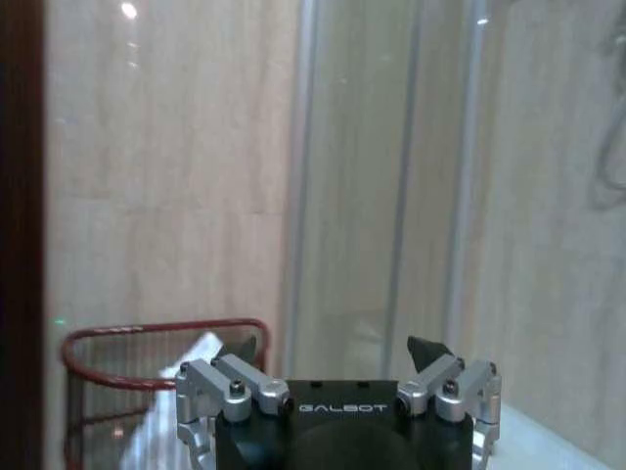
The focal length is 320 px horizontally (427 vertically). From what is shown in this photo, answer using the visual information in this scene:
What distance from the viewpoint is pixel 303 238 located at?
599mm

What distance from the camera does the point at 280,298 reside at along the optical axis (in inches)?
24.12

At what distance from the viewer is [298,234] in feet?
1.966

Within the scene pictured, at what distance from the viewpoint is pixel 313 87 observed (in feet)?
1.913
